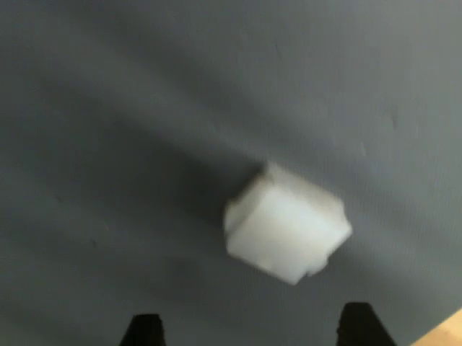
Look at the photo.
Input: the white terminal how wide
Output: About 30mm.
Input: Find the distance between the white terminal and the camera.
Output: I'd say 111mm.
